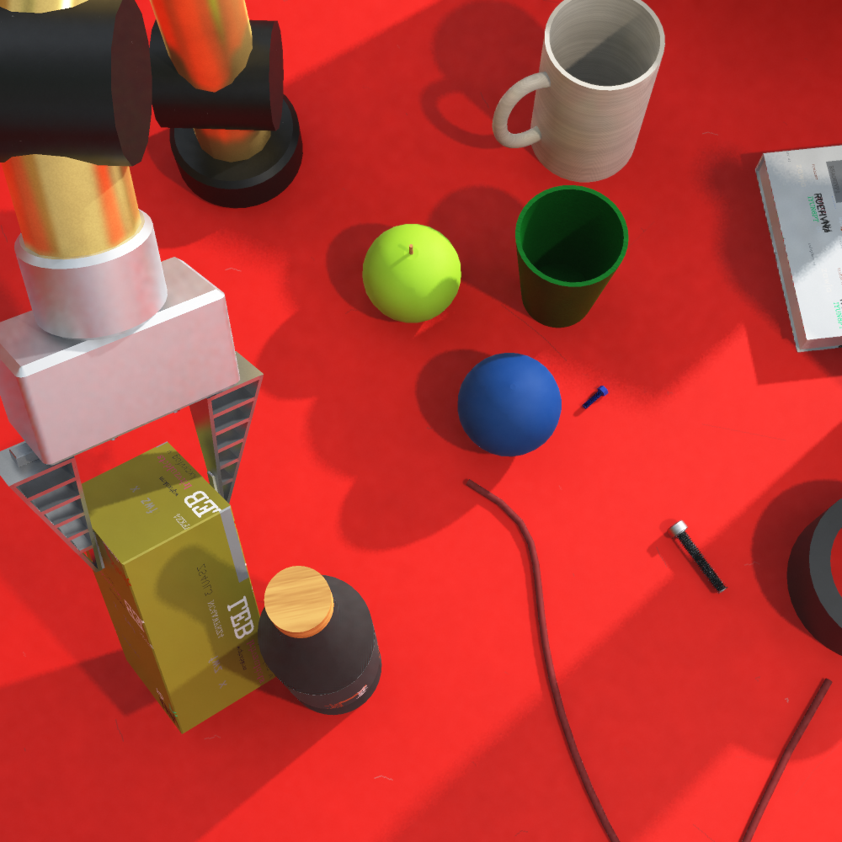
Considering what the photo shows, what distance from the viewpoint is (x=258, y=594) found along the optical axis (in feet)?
2.56

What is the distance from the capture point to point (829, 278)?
2.710ft

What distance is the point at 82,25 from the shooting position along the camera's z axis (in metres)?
0.48

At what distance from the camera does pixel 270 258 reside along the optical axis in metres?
0.86

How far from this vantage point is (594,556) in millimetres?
789

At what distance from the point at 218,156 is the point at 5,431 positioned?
235 millimetres

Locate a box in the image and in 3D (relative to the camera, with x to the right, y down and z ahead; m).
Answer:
[176,584], at (-0.128, 0.085, 0.638)

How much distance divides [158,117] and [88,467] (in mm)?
232

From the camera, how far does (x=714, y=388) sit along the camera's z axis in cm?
82.5

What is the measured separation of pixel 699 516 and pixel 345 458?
234 mm

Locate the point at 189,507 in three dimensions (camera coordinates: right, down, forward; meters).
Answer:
(-0.121, 0.045, 0.639)

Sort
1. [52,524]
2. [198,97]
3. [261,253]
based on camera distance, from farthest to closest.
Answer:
[261,253], [198,97], [52,524]

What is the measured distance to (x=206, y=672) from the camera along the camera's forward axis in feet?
2.24

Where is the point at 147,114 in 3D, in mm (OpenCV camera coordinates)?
(-121, -136, 541)

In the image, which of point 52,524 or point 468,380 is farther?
point 468,380

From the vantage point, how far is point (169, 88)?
0.76 meters

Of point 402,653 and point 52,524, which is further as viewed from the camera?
point 402,653

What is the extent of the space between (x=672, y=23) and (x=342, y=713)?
558mm
